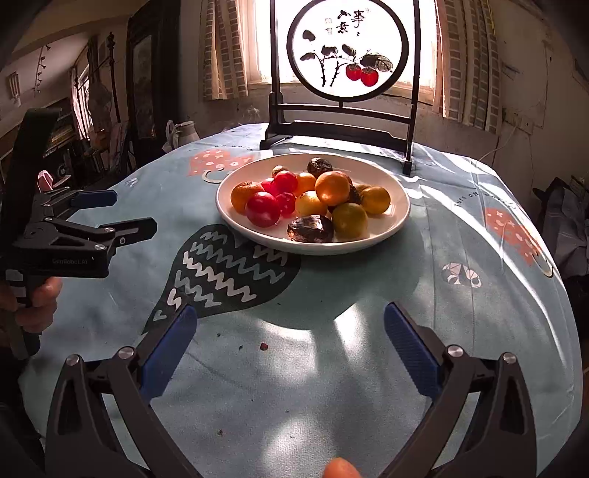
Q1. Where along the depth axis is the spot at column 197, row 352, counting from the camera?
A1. 15.3 cm.

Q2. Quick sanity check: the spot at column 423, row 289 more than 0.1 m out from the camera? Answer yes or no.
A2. Yes.

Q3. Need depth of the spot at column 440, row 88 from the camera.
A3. 62.5 cm.

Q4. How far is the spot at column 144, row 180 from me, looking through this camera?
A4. 40.2 cm.

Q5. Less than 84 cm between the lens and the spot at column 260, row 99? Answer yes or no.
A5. No.

